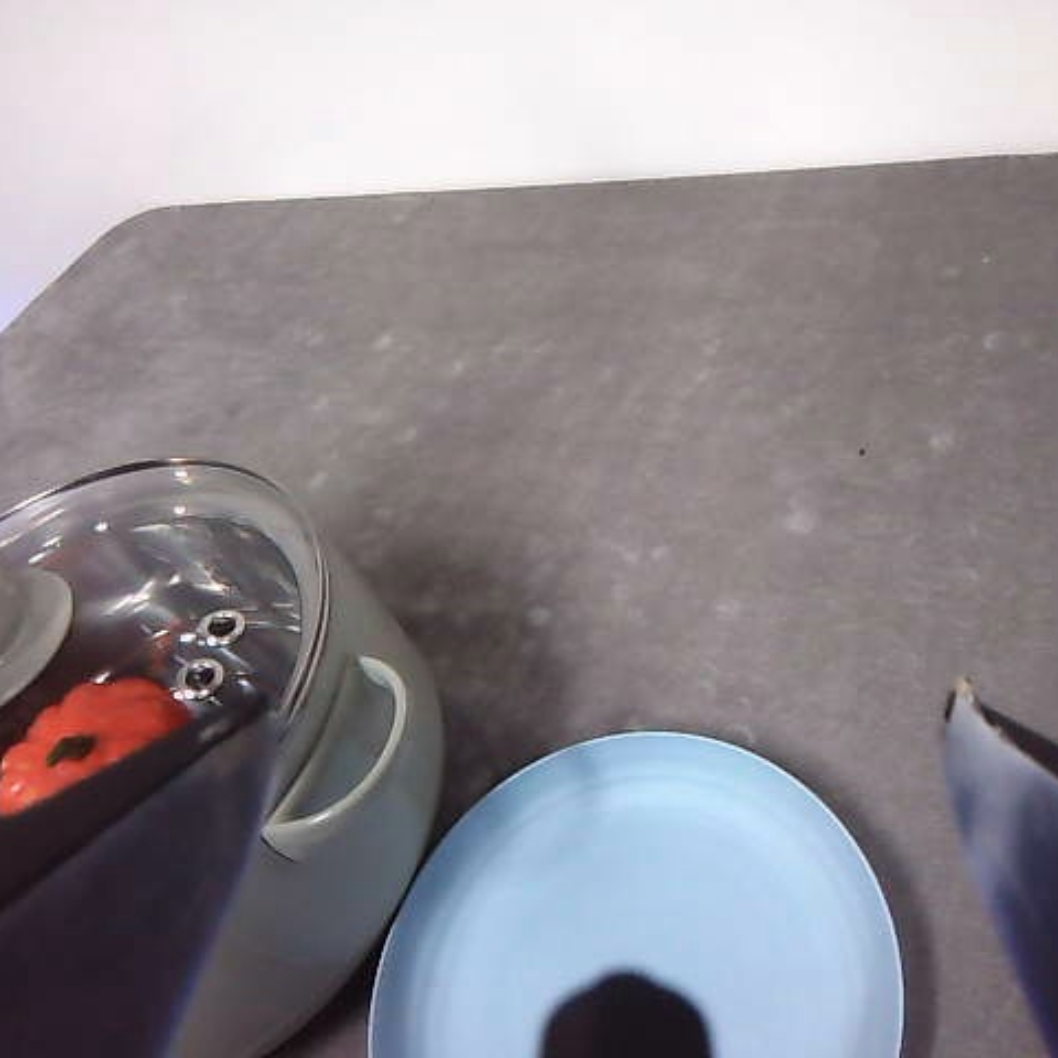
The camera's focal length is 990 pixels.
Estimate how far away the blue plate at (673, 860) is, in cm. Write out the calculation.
Physical size ≈ 19.1 cm
Opposite edges: (408, 895), (882, 895)
Size in pixels = 882 - 408 = 474 px
Distance = focal length × physical size / size in pixels = 990 × 19.1 / 474 = 39.9 cm
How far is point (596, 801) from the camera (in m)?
0.435
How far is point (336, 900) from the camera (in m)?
0.372
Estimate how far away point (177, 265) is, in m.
0.907
